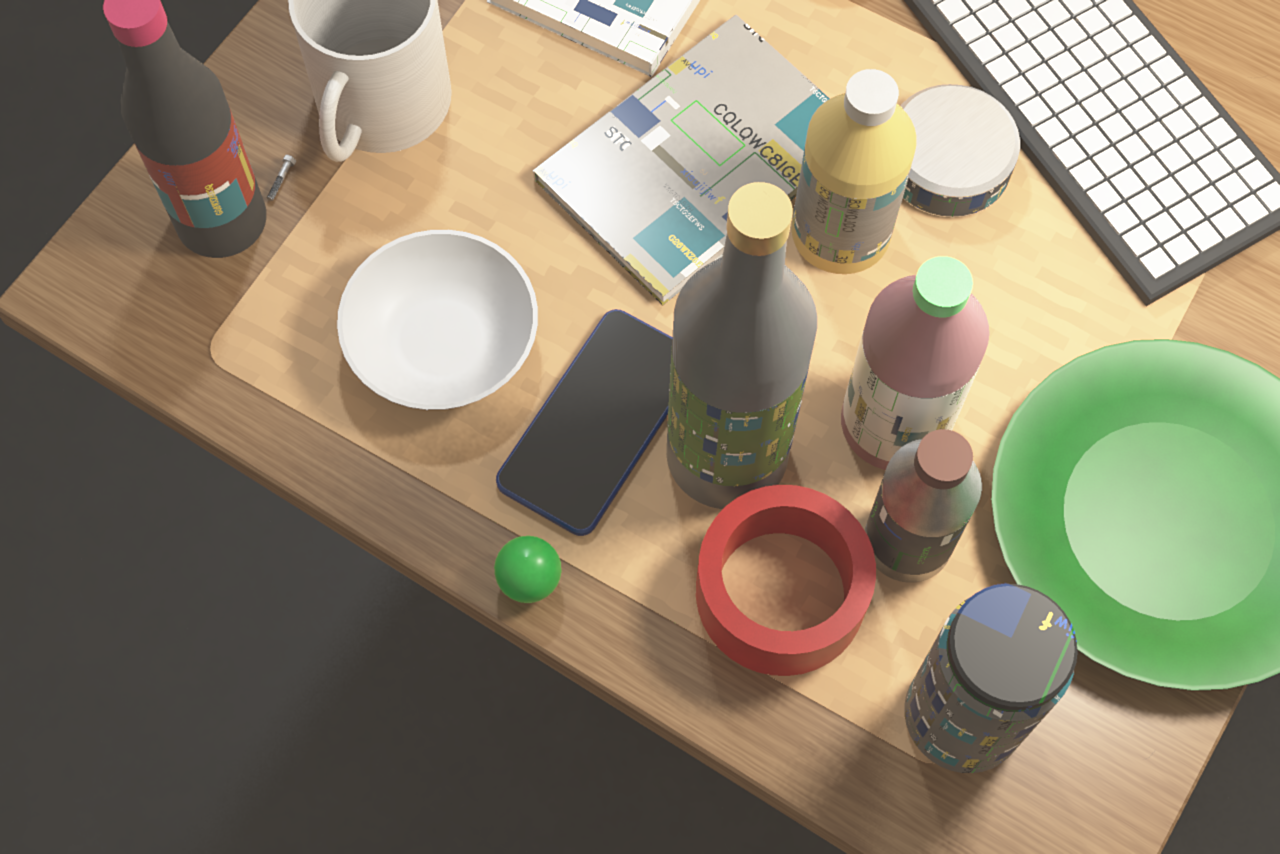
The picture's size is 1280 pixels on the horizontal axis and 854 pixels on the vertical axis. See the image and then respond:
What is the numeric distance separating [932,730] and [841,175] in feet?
1.07

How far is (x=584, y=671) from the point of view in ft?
3.49

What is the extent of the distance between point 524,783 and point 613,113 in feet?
3.17

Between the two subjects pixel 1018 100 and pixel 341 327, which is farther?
pixel 1018 100

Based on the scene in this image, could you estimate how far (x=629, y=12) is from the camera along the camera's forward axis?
1225 millimetres

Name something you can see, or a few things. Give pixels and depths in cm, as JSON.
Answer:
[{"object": "mug", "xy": [376, 85], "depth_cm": 112.8}]

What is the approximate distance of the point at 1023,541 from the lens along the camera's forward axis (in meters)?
1.08

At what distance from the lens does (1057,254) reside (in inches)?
46.21

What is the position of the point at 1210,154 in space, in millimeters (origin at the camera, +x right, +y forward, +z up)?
(376, 1188, 180)

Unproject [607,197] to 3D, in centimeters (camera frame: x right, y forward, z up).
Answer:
(-2.1, 117.2, 14.9)

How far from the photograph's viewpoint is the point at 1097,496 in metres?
1.10

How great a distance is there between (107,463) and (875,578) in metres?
1.30

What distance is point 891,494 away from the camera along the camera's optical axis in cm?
100.1

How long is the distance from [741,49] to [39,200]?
129.6 centimetres

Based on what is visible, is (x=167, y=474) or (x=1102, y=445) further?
(x=167, y=474)

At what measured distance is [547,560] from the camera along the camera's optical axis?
3.457ft

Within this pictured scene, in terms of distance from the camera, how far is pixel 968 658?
911 millimetres

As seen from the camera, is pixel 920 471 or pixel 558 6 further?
pixel 558 6
